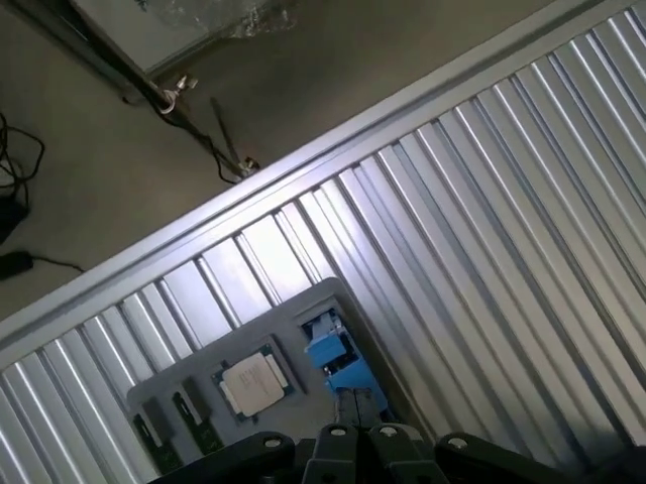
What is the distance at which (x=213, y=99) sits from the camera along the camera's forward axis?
46.93 inches

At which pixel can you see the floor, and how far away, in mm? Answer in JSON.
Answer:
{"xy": [60, 201], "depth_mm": 1171}

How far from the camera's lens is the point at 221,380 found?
318 millimetres

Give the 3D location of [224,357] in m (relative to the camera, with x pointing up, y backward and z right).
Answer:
(-0.092, -0.330, -0.081)

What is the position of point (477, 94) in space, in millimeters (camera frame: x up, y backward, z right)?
(135, -348, 137)

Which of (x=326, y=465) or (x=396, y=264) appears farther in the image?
(x=396, y=264)

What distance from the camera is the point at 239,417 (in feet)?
1.053

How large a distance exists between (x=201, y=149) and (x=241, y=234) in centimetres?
92.6

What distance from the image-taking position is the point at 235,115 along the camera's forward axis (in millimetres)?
1187

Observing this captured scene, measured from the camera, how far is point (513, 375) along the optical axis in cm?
33.5

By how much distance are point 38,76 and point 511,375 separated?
1.481 meters

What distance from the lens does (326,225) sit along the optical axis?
34.3 cm

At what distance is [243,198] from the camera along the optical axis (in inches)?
13.57

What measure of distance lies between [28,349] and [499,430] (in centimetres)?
40.7

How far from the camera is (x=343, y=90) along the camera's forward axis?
118.9cm

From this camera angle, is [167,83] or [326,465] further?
[167,83]

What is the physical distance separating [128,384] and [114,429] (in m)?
0.039

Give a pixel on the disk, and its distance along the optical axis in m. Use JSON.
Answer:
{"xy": [338, 358], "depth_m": 0.184}

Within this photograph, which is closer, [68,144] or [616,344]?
[616,344]
